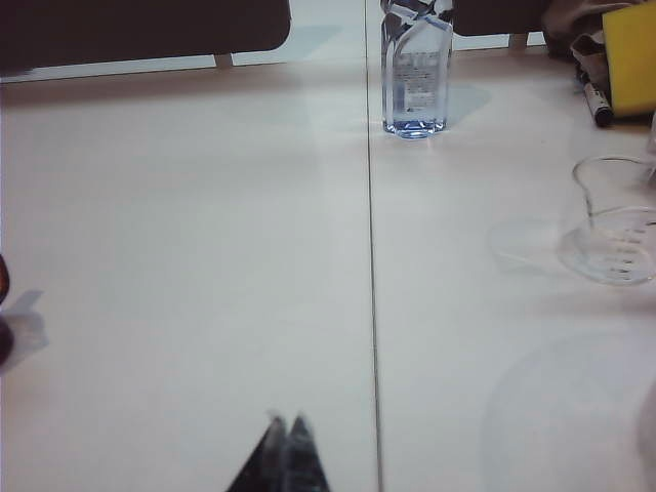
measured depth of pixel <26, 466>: 8.5 inches
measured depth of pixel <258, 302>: 11.3 inches
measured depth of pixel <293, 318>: 10.8 inches
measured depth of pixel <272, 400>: 9.2 inches
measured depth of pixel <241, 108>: 21.3 inches
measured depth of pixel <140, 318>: 11.3 inches
